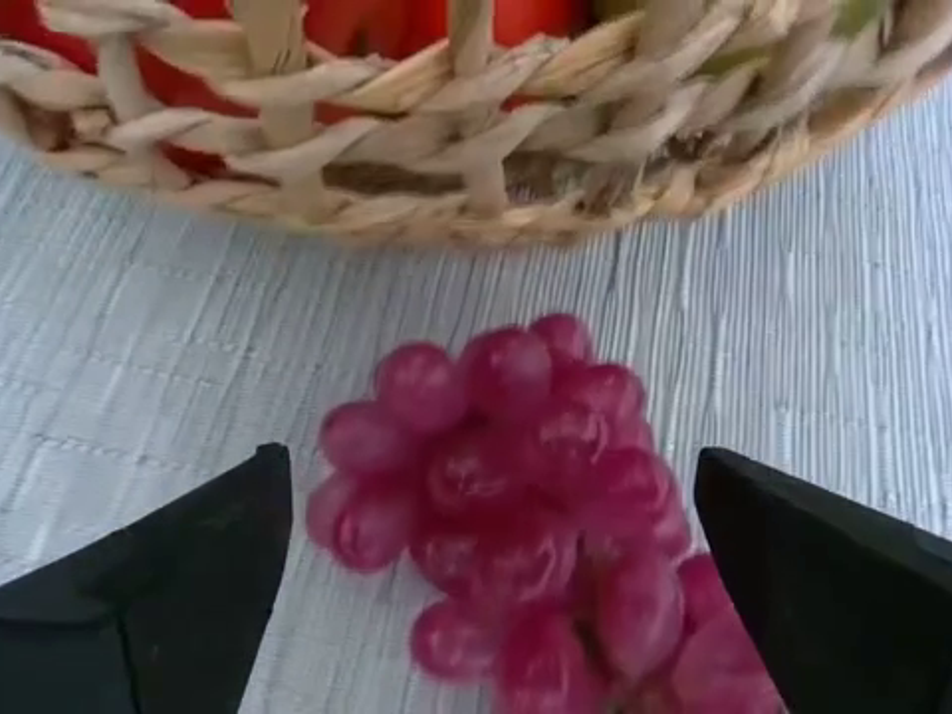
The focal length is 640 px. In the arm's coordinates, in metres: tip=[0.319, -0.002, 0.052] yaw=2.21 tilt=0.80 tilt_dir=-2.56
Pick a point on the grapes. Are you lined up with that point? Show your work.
Grapes: at (528, 498)
Where the gripper would land, going straight down: (495, 488)
Offset right in the picture ≈ 0.007 m
Offset up in the picture ≈ -0.001 m
Picture right, in the arm's axes = (cos(yaw), sin(yaw)) = (cos(2.21), sin(2.21)) = (-0.597, 0.803)
Picture up, in the arm's axes = (-sin(yaw), cos(yaw)) = (-0.803, -0.597)
Move = offset right × picture right + offset up × picture up = 0.007 × (-0.597, 0.803) + (-0.001) × (-0.803, -0.597) = (-0.003, 0.006) m
New position = tip + move = (0.319, -0.002) + (-0.003, 0.006) = (0.316, 0.004) m
Distance to move = √((-0.003)² + 0.006²) = 0.007 m
Lined up (within 0.02 m)? 0.007 < 0.02, so yes
